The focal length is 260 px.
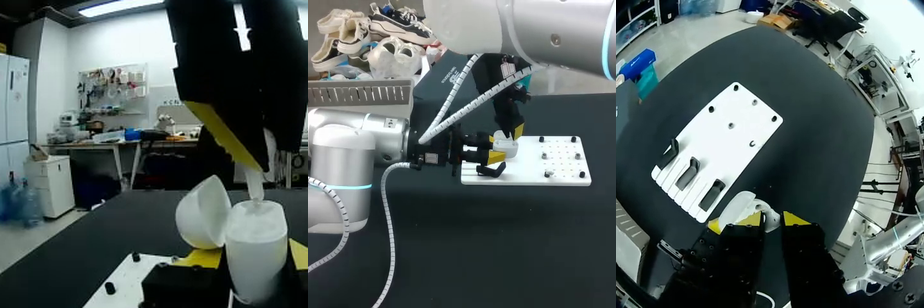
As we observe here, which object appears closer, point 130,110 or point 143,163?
point 143,163

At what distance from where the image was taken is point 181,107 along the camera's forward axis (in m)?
3.20

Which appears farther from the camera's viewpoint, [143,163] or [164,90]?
[164,90]

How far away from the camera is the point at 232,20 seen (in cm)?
8.4

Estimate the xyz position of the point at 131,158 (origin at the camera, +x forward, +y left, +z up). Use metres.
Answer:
(3.337, 0.296, -0.055)

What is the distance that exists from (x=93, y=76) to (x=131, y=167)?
4.720ft

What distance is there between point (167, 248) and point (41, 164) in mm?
2525

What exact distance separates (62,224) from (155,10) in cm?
290.7

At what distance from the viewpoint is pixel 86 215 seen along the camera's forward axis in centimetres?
58.8

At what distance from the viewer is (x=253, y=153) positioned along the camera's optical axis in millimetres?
93

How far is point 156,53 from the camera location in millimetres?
3279

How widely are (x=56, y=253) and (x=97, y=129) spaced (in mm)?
3274

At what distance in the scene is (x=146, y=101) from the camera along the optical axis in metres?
3.37

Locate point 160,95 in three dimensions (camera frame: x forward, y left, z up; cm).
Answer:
(329.3, -6.5, 73.5)

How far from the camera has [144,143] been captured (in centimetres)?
287.0

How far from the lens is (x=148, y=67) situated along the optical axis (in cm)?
333.2

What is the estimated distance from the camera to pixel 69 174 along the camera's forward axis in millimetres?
2961

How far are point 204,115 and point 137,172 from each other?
3.01 metres

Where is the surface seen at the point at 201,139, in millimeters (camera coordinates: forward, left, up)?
(2117, -391, 116)

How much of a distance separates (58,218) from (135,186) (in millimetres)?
998

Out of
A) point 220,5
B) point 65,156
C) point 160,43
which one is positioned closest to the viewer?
point 220,5

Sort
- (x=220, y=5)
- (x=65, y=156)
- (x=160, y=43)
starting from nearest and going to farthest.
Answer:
(x=220, y=5) < (x=65, y=156) < (x=160, y=43)

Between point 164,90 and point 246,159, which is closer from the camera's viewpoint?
point 246,159
